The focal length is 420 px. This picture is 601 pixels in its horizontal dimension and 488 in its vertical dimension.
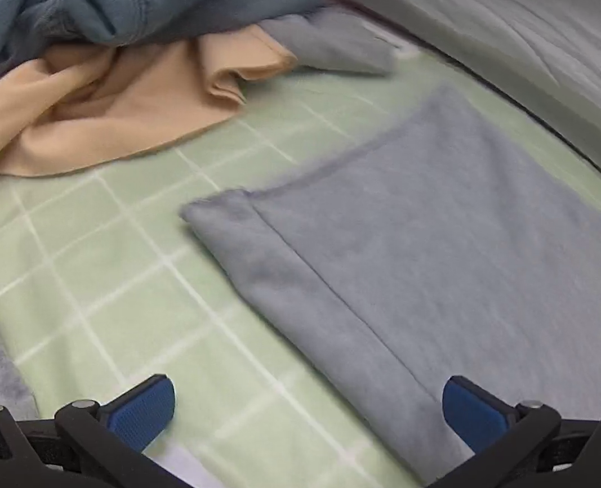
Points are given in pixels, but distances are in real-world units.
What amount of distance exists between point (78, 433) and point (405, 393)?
0.416 feet

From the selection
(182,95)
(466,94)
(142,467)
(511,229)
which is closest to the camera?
(142,467)

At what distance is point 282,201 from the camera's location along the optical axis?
220mm

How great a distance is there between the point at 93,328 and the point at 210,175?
4.11 inches

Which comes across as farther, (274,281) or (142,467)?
(274,281)

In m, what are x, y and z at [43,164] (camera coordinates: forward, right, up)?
(0.211, -0.149, 0.050)

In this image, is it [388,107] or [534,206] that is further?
[388,107]

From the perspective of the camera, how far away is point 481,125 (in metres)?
0.303

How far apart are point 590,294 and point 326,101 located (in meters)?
0.216

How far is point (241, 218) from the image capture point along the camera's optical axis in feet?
0.674

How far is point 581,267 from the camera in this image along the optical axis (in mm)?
224

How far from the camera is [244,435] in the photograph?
0.144 meters

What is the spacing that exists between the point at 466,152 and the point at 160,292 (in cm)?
21.9

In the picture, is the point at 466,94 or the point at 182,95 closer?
the point at 182,95

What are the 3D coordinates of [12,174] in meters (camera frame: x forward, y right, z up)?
(0.211, -0.173, 0.046)

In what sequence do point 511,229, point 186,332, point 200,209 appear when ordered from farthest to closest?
point 511,229 > point 200,209 > point 186,332

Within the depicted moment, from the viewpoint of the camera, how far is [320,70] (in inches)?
12.52

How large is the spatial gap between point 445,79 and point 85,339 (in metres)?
0.341

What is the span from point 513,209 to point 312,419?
18.5 centimetres

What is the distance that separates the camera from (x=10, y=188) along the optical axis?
0.207 m

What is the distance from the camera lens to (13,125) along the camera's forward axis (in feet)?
0.654

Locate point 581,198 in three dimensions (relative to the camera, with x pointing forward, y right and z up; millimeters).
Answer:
(269, 212, 40)

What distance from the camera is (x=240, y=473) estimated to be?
135 mm
